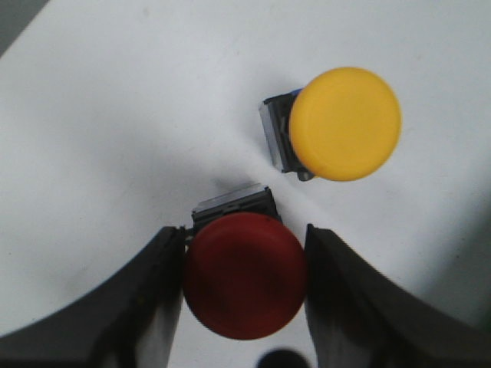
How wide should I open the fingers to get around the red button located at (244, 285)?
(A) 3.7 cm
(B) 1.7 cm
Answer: (A) 3.7 cm
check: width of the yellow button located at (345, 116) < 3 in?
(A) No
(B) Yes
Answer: (B) Yes
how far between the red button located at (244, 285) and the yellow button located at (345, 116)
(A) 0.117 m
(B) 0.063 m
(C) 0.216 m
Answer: (B) 0.063 m
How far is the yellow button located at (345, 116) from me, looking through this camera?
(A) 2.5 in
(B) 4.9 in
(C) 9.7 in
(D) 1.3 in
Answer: (B) 4.9 in
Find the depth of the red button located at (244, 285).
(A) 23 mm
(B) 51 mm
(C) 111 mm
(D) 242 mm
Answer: (C) 111 mm
